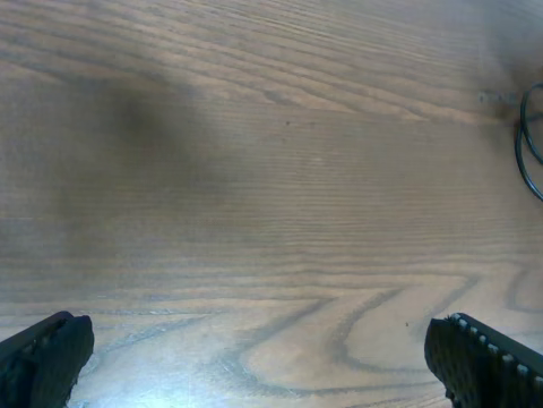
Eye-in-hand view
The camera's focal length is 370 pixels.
<question>depth from camera for the point at (476, 206)
(Unit: m)</question>
<answer>0.427 m</answer>
<question>Under 0.1 m from the camera, the point at (106, 285)? True or false?</question>
<answer>False</answer>
<question>What is the Euclidean distance between the point at (201, 314) and the point at (480, 239)? (Unit: m)</question>
<answer>0.323 m</answer>
<question>Out of the point at (480, 239) and the point at (444, 373), which is closer in?</question>
<answer>The point at (444, 373)</answer>
